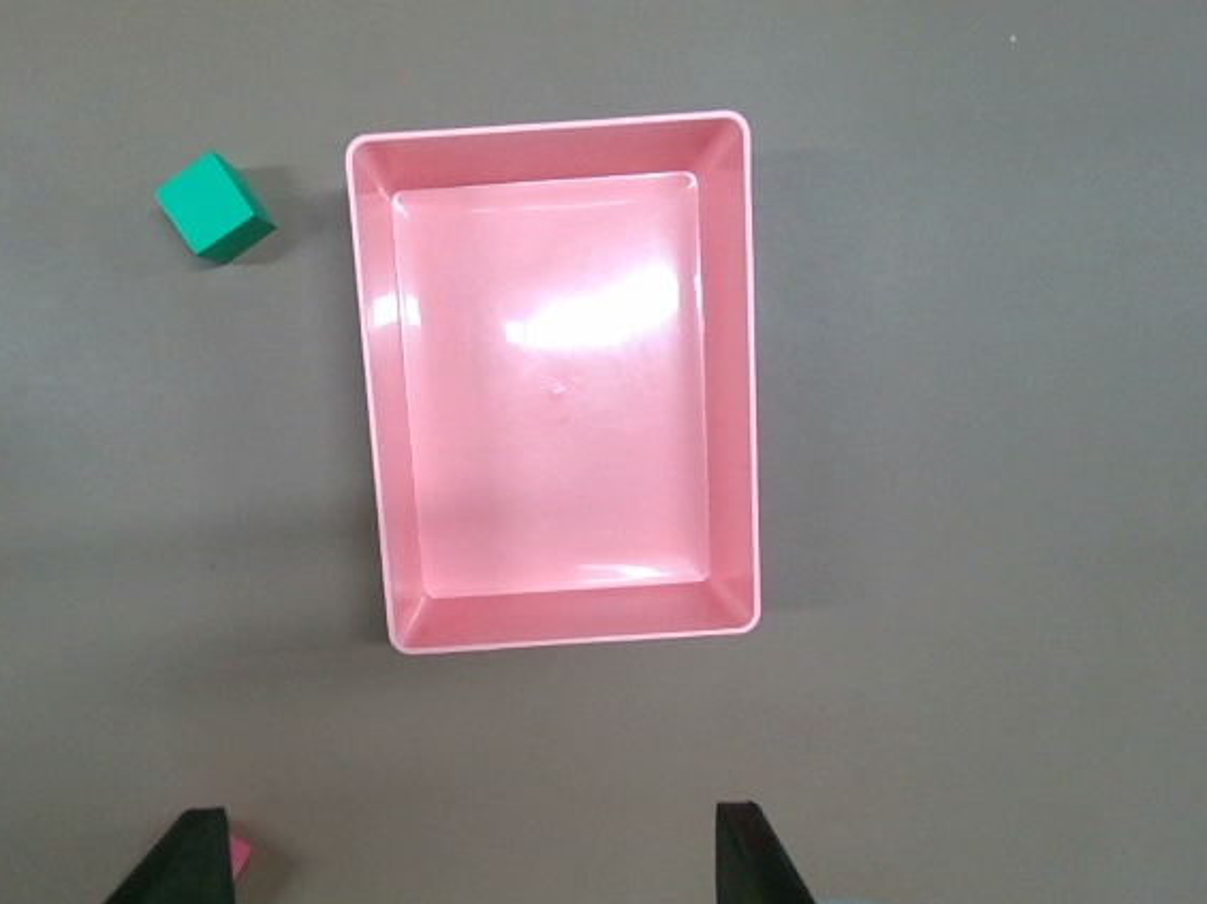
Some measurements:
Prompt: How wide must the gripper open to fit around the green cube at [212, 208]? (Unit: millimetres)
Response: 55 millimeters.

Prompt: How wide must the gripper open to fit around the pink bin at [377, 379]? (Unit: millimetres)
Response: 244 millimeters.

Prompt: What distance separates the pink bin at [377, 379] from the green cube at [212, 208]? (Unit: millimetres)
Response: 163 millimeters.

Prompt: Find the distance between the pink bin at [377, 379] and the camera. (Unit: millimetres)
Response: 523 millimeters.

